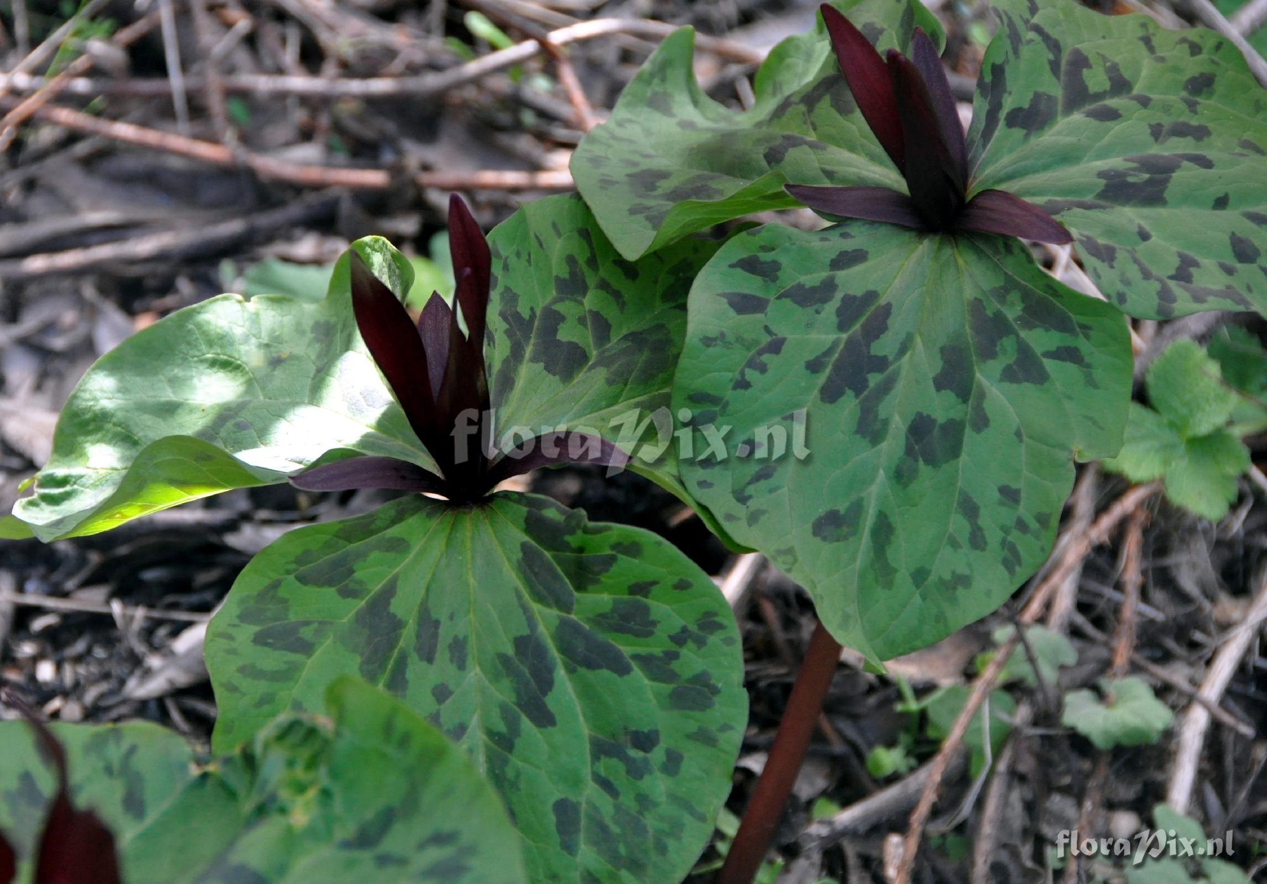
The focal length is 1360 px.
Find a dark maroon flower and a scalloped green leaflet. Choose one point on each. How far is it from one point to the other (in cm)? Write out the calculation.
Dark maroon flower: pixel (445, 386), depth ≈ 32.6 cm
Scalloped green leaflet: pixel (894, 417), depth ≈ 32.7 cm
Offset across the image ≈ 10.8 cm
Depth offset = 32.7 - 32.6 = 0.1 cm
Distance = √(offset across the image² + depth offset²) = √(10.8² + 0.1²) = 10.8 cm
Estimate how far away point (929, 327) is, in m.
0.332
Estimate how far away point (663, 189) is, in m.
0.367
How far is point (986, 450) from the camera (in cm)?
32.3
